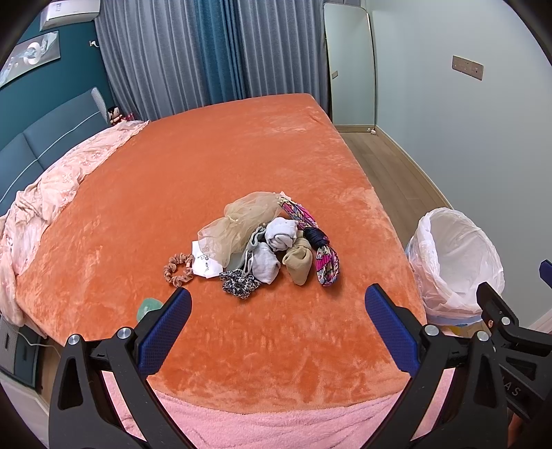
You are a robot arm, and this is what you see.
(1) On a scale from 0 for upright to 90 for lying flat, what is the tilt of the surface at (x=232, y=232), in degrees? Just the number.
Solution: 40
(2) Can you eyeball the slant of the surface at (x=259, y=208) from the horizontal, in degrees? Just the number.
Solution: 52
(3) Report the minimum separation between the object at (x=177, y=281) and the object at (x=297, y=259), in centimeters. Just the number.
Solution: 17.4
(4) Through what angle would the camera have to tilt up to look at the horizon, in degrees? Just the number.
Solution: 45
